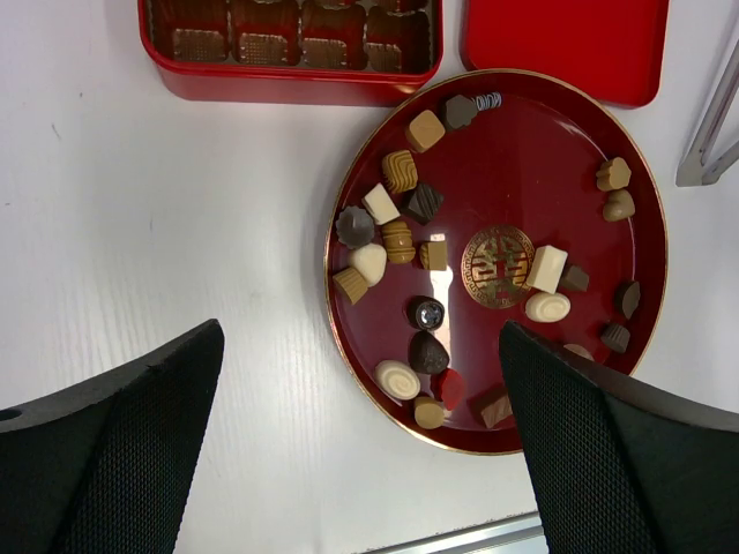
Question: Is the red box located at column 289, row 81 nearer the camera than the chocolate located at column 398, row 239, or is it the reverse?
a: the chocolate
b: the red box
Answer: b: the red box

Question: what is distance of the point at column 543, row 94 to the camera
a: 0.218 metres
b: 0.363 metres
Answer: b: 0.363 metres

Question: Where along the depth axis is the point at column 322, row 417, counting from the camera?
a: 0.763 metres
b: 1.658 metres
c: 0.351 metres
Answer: c: 0.351 metres

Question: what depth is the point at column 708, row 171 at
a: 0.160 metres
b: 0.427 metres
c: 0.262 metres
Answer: b: 0.427 metres

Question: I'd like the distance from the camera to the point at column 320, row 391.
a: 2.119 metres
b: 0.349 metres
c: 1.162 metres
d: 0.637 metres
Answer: b: 0.349 metres

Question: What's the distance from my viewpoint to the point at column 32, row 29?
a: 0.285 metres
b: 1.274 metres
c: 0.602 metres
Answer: a: 0.285 metres

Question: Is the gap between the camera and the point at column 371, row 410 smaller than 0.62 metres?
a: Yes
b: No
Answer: a: Yes

